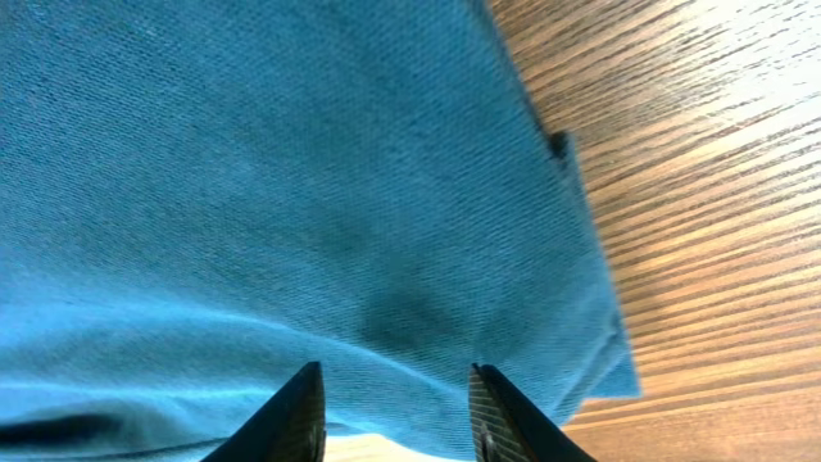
<question>To center the teal cloth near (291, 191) on the gripper's axis, what sideways and vertical motion is required?</question>
<answer>0.030 metres to the left / 0.035 metres up</answer>
<question>In gripper-forward terms, how far away is the teal cloth from the tips?</question>
<answer>0.031 metres</answer>
